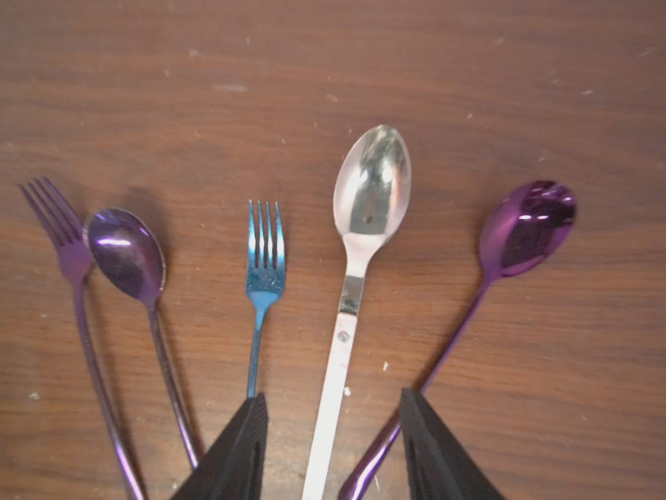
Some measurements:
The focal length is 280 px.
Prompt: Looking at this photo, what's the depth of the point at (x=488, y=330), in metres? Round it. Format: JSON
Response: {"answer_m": 0.17}

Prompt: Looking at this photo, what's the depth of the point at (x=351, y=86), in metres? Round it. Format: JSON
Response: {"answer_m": 0.18}

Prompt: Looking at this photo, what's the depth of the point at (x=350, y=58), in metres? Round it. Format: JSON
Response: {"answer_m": 0.18}

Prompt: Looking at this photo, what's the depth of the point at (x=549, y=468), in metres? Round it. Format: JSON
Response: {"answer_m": 0.17}

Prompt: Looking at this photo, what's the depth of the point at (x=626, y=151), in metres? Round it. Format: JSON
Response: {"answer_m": 0.17}

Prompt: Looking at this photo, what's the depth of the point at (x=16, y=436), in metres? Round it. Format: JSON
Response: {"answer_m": 0.18}

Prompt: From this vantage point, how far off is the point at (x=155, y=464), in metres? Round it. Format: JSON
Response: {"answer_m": 0.17}

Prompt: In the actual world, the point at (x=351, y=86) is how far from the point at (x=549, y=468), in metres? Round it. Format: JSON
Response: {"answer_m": 0.24}

